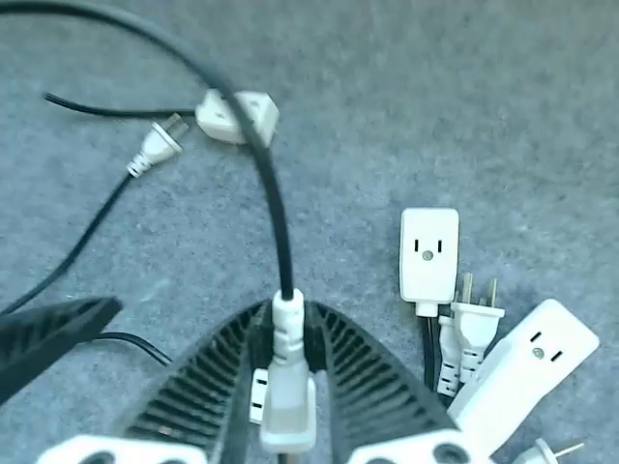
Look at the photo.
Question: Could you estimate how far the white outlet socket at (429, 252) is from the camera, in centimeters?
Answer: From the viewpoint of this photo, the white outlet socket at (429, 252) is 22.5 centimeters away.

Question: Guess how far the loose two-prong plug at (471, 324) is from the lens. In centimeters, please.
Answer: The camera sees the loose two-prong plug at (471, 324) at a depth of 20.8 centimeters.

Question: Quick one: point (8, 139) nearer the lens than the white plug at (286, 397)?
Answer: no

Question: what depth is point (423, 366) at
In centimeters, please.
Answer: Relative to the camera, point (423, 366) sits at a depth of 23.1 centimeters.

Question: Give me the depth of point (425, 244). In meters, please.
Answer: The distance from the camera to point (425, 244) is 0.226 meters.

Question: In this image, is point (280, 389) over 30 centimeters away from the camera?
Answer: no

